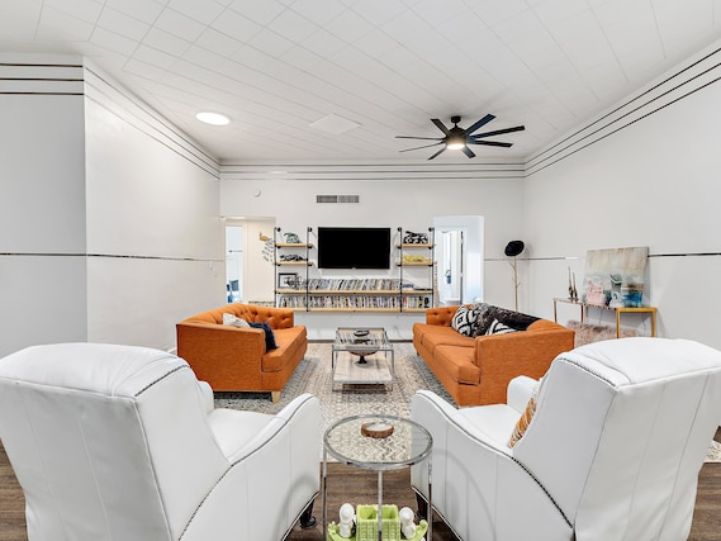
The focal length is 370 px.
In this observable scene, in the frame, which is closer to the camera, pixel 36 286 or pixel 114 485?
pixel 114 485

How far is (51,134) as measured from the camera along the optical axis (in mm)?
3283

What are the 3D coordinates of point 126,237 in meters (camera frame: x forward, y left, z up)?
(3.87, 2.49, 0.35)

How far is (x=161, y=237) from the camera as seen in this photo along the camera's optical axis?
458cm

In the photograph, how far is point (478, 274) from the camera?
24.9 feet

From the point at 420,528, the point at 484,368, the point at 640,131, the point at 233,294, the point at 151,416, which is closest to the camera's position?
the point at 151,416

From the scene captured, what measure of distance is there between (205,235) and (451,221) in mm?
5195

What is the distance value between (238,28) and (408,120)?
250 centimetres

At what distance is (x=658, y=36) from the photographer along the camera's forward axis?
309cm

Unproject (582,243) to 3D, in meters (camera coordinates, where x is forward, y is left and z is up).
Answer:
(5.02, -2.99, 0.36)

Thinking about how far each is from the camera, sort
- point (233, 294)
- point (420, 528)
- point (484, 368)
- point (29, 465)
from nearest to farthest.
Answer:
1. point (29, 465)
2. point (420, 528)
3. point (484, 368)
4. point (233, 294)

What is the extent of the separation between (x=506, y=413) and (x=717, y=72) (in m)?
3.48

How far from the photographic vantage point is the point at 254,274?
8.53 m

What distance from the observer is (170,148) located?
4.82 metres

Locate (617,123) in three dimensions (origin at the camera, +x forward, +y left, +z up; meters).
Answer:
(4.36, -3.01, 1.73)

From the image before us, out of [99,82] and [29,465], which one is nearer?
[29,465]

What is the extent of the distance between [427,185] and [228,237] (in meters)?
4.93

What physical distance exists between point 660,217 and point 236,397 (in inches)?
182

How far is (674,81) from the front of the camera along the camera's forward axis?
3.56 meters

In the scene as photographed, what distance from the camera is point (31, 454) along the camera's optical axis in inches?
42.8

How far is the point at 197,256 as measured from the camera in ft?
18.4

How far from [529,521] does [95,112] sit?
14.6 feet

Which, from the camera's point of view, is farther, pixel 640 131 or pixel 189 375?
pixel 640 131
